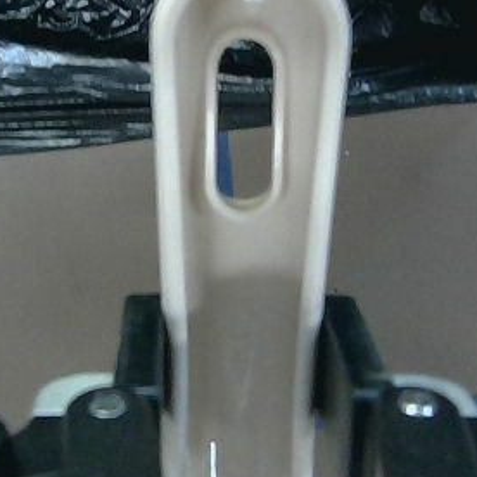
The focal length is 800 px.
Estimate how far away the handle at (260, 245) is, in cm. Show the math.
Physical span ≈ 3.0 cm
Edges: (160, 236), (327, 251)
Span in the image = √((327 − 160)² + (251 − 236)²) = 168 px
Distance = focal length × physical span / span in the image = 800 × 3.0 / 168 = 14.3 cm
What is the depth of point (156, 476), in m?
0.092
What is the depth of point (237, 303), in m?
0.156
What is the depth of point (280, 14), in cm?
14.0
